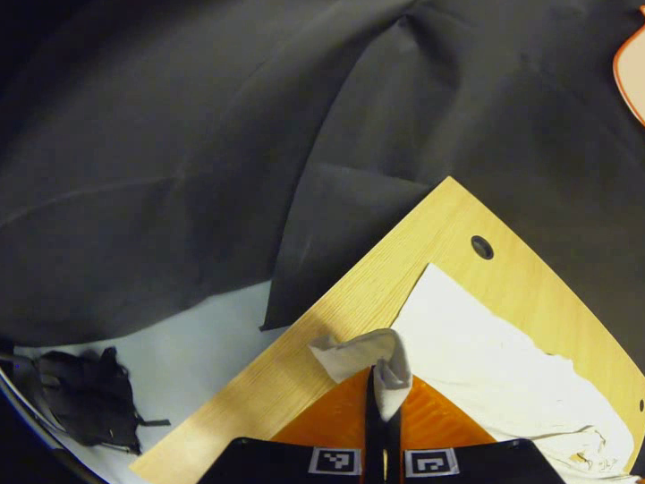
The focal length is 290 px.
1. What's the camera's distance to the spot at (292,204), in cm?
62.9
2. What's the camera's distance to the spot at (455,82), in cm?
37.4
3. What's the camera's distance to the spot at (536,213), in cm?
46.9
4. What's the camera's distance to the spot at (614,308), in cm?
41.1
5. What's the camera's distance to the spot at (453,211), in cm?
51.7
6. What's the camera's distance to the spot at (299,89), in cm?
38.4
